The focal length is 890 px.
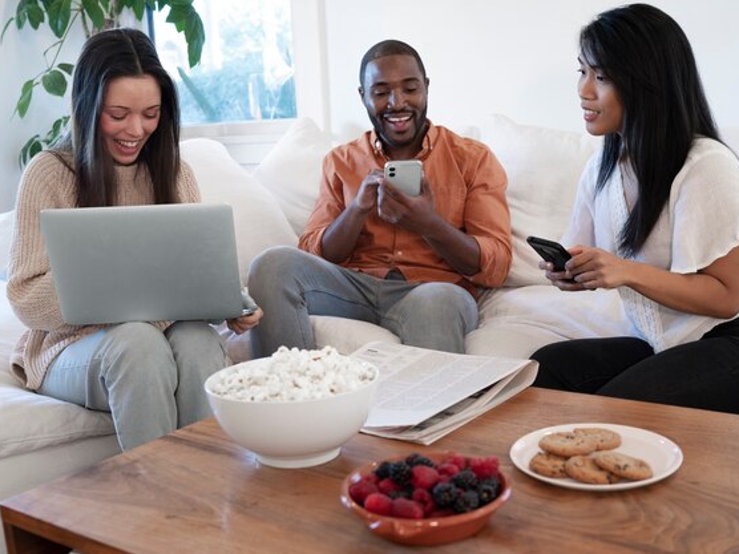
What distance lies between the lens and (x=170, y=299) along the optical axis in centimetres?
148

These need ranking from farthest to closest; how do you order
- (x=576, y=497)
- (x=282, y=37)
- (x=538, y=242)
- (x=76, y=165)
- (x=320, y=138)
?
(x=282, y=37) > (x=320, y=138) > (x=76, y=165) > (x=538, y=242) > (x=576, y=497)

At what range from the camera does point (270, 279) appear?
1.90m

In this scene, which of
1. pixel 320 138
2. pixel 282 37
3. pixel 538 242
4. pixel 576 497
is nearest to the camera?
pixel 576 497

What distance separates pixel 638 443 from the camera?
41.4 inches

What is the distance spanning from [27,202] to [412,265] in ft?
2.85

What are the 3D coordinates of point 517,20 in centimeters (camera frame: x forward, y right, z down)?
(252, 42, -73)

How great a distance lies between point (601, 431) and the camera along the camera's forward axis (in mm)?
1067

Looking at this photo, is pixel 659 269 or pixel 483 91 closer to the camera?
pixel 659 269

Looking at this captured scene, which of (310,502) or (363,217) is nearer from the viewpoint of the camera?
(310,502)

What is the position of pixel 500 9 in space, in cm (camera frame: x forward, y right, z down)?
(254, 38, -77)

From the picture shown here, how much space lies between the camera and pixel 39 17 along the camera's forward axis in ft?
9.90

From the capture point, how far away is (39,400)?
1640mm

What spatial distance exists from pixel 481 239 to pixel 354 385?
103 centimetres

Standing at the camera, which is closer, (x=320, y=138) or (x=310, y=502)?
(x=310, y=502)

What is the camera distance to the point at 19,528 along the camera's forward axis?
1.03 m

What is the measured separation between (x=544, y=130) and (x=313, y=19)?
976 mm

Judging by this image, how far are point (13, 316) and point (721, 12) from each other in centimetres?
189

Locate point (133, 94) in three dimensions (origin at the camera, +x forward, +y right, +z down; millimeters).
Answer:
(1741, -462, -357)

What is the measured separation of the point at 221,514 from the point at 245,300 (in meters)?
0.78

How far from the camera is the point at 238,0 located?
3.21 meters

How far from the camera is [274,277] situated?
190 cm

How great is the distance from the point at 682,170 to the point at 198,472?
973 mm
